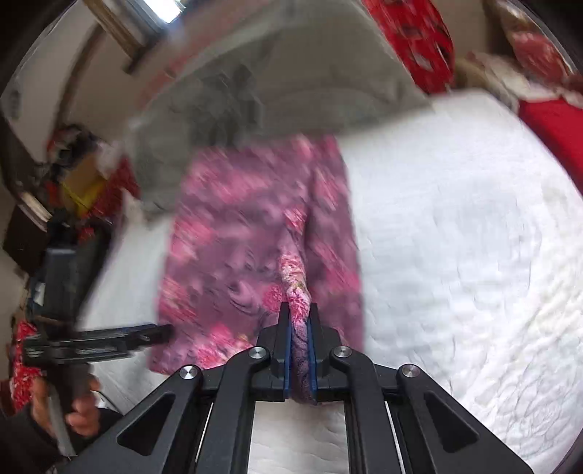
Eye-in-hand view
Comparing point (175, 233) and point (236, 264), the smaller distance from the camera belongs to point (236, 264).
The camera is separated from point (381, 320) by 13.4 centimeters.
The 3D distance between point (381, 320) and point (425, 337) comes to 3.3 centimeters.
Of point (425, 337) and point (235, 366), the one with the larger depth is point (425, 337).
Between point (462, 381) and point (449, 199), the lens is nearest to point (462, 381).
